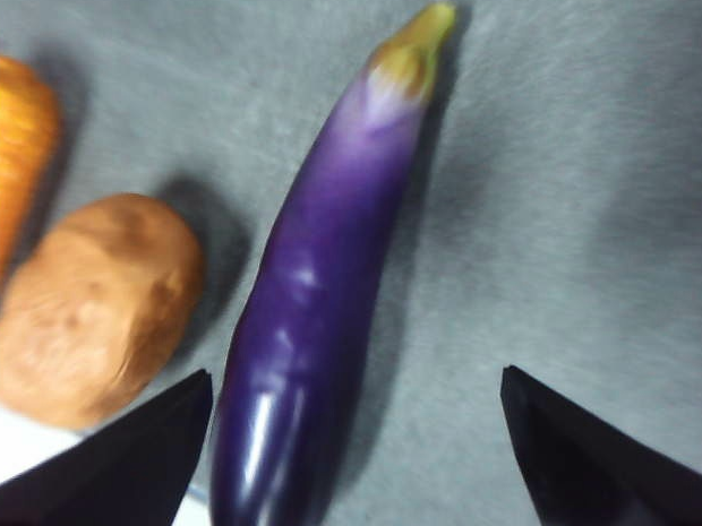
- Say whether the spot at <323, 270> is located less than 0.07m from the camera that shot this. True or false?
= false
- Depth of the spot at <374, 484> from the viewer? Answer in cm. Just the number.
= 19.9
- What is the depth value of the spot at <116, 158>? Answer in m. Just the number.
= 0.219
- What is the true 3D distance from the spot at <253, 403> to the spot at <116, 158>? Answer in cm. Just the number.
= 13.4
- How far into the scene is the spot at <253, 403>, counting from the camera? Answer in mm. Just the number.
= 144
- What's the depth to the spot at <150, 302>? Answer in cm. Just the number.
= 17.2
